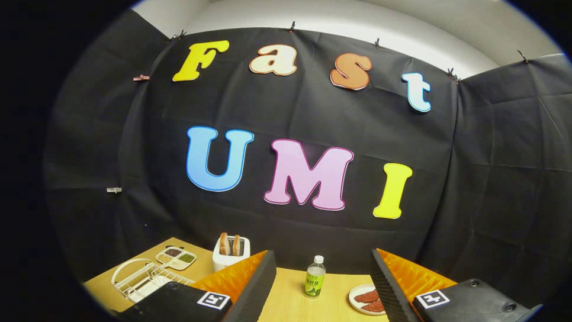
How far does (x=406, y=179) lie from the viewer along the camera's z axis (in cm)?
77.6

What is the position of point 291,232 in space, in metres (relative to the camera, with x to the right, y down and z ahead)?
(0.014, 0.352, 0.790)

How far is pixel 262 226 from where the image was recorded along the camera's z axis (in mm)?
796

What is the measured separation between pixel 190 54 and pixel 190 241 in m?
1.133

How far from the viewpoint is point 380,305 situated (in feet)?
1.337

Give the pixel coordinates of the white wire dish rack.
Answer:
(141, 280)

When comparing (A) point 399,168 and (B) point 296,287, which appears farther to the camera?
(A) point 399,168

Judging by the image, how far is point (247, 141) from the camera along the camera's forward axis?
80.9 centimetres

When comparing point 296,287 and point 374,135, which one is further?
point 374,135

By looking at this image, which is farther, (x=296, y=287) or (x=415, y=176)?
(x=415, y=176)

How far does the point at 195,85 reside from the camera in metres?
0.830

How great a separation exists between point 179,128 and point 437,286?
1007mm

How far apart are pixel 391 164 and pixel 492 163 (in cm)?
54.7

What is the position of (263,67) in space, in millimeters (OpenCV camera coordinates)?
(-130, -502, 820)

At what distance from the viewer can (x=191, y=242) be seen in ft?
2.683

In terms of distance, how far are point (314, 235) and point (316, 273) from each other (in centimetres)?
29.8

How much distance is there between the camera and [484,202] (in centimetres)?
52.4

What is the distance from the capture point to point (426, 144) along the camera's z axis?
77.6 cm
